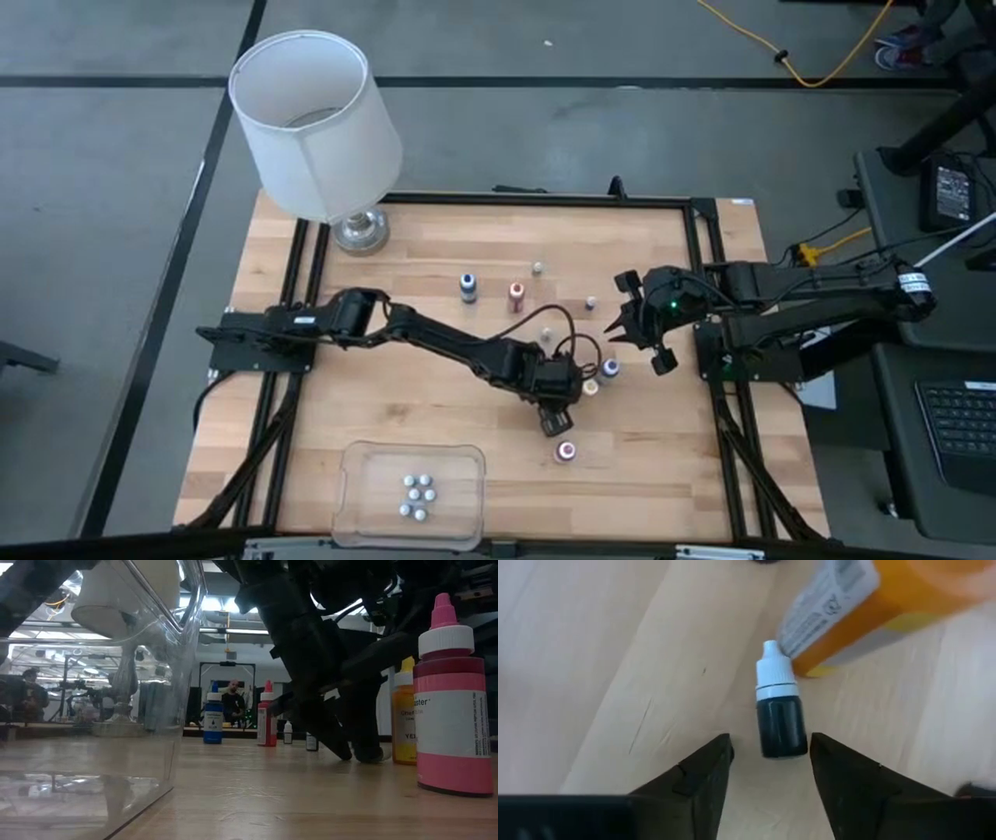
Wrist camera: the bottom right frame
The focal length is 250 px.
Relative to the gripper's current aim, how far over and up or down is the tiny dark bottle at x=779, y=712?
The move is 0.1 cm right and 2.1 cm up.

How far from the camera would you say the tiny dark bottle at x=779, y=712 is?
Estimated at 9.2 cm.

